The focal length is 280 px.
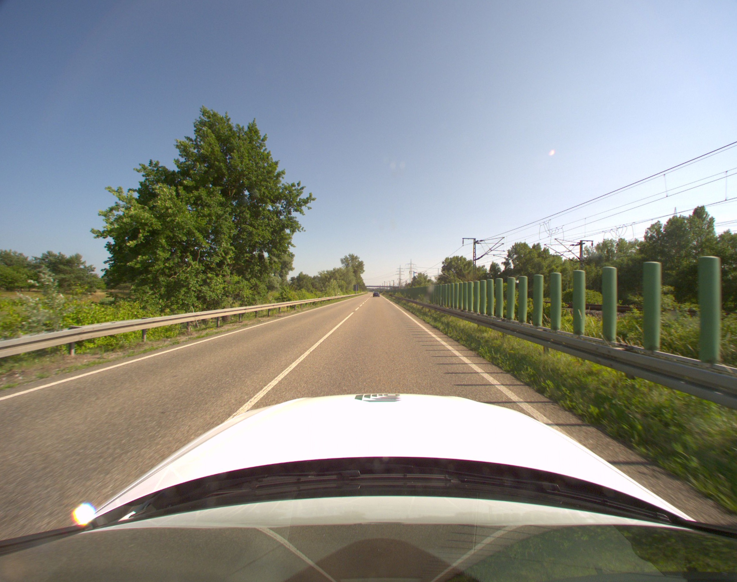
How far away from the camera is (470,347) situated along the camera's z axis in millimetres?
7245

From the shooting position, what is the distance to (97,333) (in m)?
6.73

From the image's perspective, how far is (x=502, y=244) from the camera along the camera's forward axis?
3462 cm

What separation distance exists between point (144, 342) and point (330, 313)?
11373mm

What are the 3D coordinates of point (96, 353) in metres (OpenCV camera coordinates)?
(-7.02, 1.62, 6.99)

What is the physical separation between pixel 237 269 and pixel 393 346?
596 inches

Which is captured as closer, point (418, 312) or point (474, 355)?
point (474, 355)

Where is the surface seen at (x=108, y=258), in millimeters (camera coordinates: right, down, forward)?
(-15611, -1793, 16249)

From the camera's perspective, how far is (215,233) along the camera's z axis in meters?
16.1

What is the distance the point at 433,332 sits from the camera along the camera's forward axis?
9.99m

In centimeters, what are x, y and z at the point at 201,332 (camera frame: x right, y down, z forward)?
(-680, 166, 1089)

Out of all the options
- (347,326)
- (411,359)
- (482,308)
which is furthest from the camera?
(347,326)

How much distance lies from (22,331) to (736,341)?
44.3 ft

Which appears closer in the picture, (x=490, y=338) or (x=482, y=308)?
(x=490, y=338)

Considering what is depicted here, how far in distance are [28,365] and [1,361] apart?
0.44m

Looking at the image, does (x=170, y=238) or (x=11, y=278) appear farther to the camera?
(x=11, y=278)

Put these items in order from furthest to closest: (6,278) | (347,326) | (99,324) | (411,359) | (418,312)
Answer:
(6,278) → (418,312) → (347,326) → (99,324) → (411,359)

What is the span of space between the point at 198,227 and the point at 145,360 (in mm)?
9289

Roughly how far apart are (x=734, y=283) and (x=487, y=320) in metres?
38.2

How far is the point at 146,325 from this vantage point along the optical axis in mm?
8187

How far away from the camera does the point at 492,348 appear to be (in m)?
6.54

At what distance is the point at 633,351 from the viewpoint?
11.8ft

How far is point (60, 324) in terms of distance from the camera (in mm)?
7584
